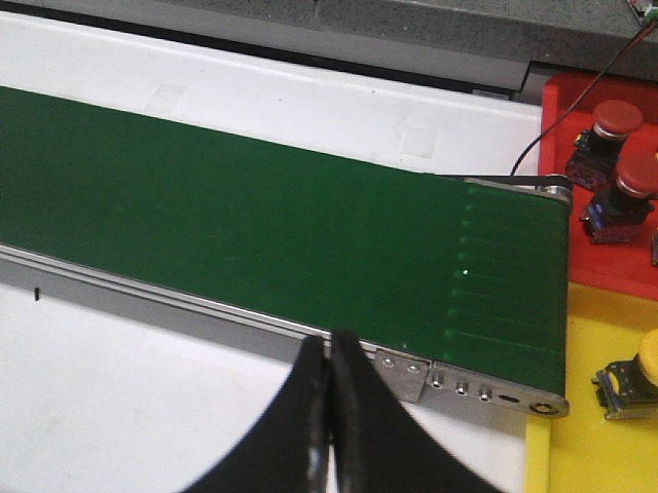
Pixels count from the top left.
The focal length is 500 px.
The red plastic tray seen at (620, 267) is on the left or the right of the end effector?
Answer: Right
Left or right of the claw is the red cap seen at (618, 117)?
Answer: Right
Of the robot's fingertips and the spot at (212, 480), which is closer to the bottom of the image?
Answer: The spot at (212, 480)
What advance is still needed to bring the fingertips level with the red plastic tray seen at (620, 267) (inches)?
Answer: About 11.2 in
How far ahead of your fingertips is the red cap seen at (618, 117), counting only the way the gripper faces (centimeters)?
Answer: About 32.3 cm
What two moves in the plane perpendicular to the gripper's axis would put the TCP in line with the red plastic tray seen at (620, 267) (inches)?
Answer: 9.3 in to the right and 4.0 in down
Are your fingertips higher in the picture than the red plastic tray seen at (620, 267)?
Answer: No
